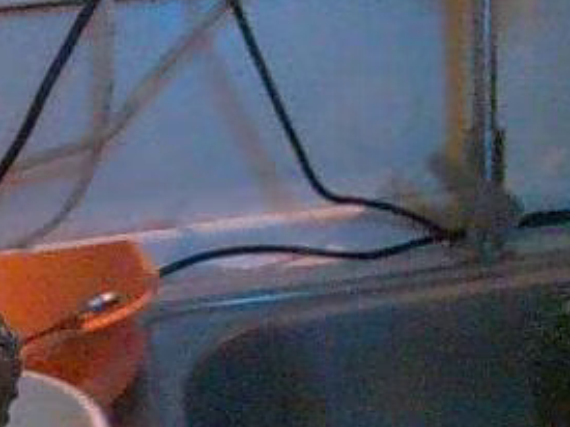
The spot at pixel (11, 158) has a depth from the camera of 48.7 cm.
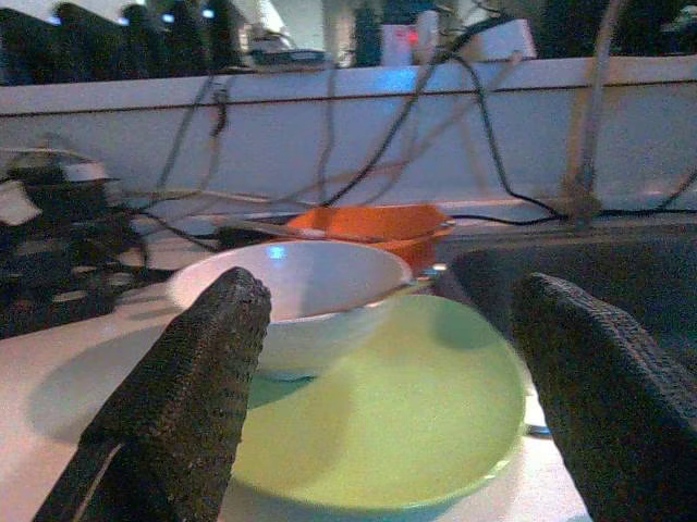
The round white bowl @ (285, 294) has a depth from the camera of 35.1 cm.
